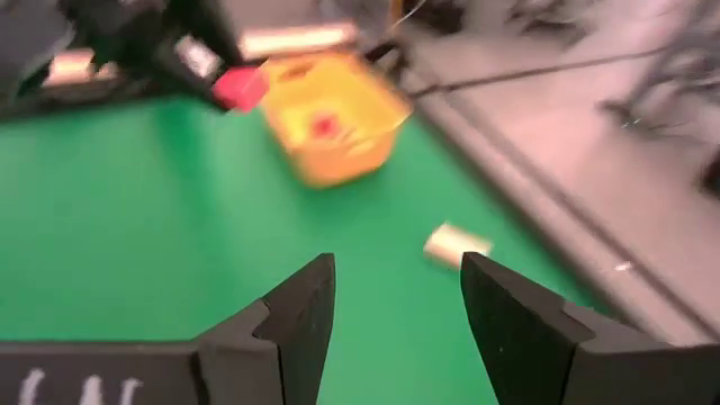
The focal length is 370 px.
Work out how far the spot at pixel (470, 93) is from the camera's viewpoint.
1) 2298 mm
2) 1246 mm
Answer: 1
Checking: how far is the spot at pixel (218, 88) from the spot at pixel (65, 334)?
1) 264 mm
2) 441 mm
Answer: 1
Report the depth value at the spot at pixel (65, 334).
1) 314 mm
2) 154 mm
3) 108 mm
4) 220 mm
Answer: 1
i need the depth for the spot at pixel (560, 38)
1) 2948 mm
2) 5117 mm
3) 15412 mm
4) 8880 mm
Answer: 1
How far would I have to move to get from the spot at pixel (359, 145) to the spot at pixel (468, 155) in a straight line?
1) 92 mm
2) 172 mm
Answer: 2
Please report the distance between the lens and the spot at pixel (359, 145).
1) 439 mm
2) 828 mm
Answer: 1
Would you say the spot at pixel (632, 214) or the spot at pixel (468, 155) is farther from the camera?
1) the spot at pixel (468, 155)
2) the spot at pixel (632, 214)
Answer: 2
